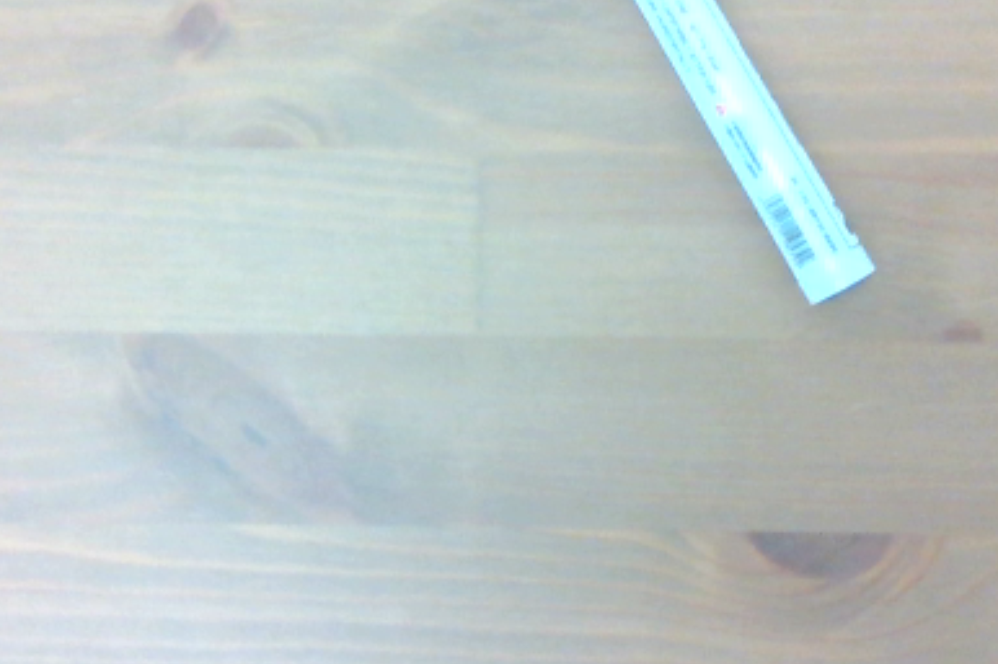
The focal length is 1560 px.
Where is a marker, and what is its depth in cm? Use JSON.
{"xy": [709, 45], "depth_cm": 35.8}
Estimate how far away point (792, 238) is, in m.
0.360
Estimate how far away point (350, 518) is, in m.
0.371
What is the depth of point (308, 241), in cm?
37.3
